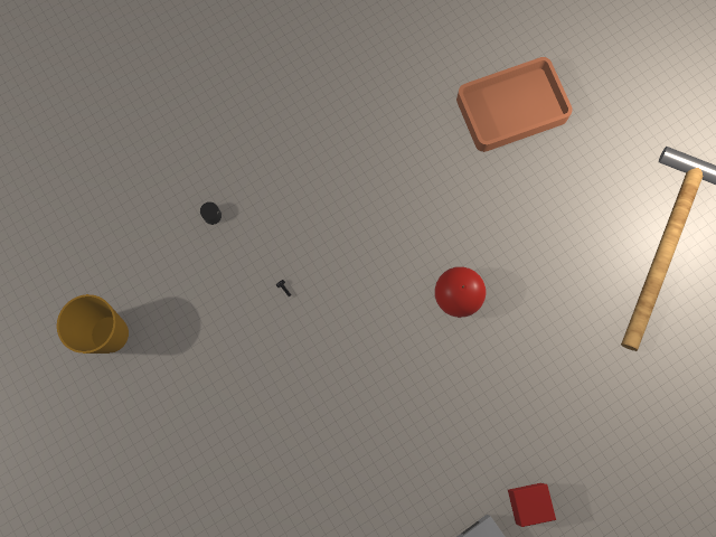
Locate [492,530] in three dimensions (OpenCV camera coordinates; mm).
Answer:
(185, 361, 1117)

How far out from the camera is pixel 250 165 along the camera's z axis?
50.29 inches

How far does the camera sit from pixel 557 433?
3.876ft

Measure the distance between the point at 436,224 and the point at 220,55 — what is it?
1.479ft

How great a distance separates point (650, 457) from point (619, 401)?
88 millimetres

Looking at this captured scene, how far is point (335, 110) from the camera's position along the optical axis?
4.251 ft

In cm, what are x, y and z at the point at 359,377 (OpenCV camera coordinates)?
(0.2, 16.2, 120.2)

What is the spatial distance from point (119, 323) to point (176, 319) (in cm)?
10.2

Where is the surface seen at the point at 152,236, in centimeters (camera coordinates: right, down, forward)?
(-32.0, -5.0, 125.4)

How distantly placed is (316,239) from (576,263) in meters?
0.399

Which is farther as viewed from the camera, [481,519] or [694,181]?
[694,181]

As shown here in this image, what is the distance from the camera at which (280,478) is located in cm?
117.2

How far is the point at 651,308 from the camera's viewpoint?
119.7 cm

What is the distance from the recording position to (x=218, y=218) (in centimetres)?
124.6

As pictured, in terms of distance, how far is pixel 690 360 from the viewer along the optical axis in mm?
1202

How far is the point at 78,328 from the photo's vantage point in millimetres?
1176

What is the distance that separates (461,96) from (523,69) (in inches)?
4.40

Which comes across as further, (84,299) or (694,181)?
(694,181)

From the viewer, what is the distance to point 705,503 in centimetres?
115.8

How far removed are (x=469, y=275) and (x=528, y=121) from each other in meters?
0.290
